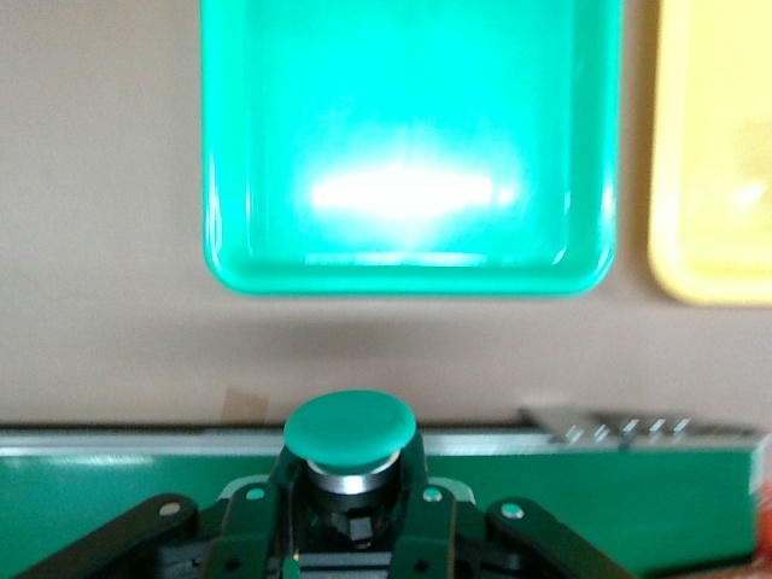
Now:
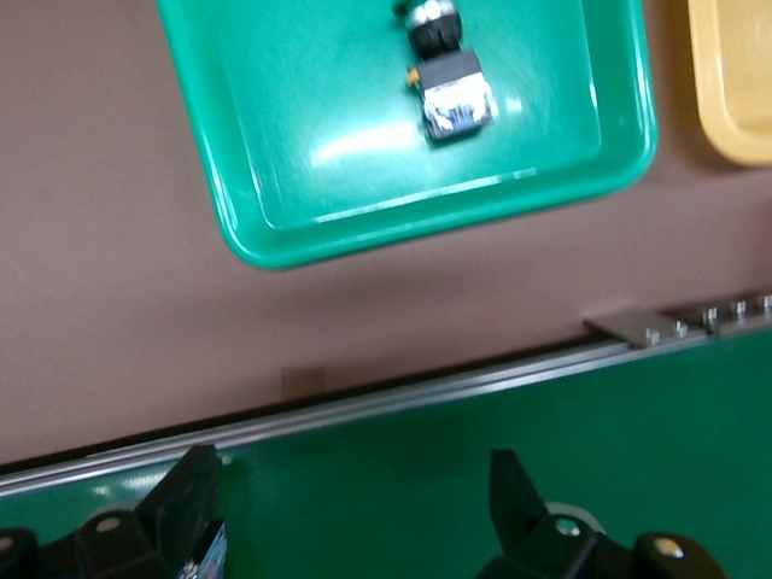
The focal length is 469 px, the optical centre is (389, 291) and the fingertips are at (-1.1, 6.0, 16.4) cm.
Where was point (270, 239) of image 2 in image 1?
[248, 266]
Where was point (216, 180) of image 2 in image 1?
[211, 200]
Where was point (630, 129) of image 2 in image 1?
[590, 243]
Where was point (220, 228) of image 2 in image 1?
[203, 245]
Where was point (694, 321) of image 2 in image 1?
[615, 429]
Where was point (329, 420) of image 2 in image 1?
[259, 448]
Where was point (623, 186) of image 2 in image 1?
[577, 292]
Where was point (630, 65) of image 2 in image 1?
[598, 186]
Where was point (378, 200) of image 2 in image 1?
[355, 251]
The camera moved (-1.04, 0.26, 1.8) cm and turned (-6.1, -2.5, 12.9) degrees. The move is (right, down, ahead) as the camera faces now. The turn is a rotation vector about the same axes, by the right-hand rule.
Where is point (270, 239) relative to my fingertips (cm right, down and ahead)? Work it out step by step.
Same point in image 1: (248, 266)
Lens distortion: small
Corrected for the turn = (248, 266) rotated by (6.1, 2.5, -12.9) degrees = (261, 246)
Parallax in x = 261 - 270 = -9 px, too small to triangulate
Depth by eye: about 27.8 cm
Right of the camera = (x - centre x) * depth / focal length = (270 - 389) * 27.8 / 469 = -7.1 cm
Down from the camera = (y - centre y) * depth / focal length = (239 - 291) * 27.8 / 469 = -3.1 cm
From the fingertips = (right, down, depth) - fingertips = (-7.1, -3.1, 27.8) - (-1.1, 6.0, 16.4) = (-6.0, -9.1, 11.4) cm
Is that point where the fingertips would close? no
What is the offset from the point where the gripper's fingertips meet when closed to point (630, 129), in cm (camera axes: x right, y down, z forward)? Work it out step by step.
Same point in image 1: (590, 243)
Lens distortion: small
Corrected for the turn = (590, 243) rotated by (6.1, 2.5, -12.9) degrees = (597, 142)
Parallax in x = 597 - 630 = -33 px
Pixels from centre = 597 - 389 = 208 px
Depth = (focal length * move right - pixels from centre * move ahead) / parallax = (469 * (-1.04) - 208 * 1.8) / (-33) = (-487.76 - 374.4) / (-33) = -862.16 / (-33) = 26.1 cm
Right of the camera: about 13.6 cm
Down from the camera: about -9.1 cm
From the fingertips = (right, down, depth) - fingertips = (13.6, -9.1, 26.1) - (-1.1, 6.0, 16.4) = (14.7, -15.1, 9.7) cm
Is that point where the fingertips would close? no
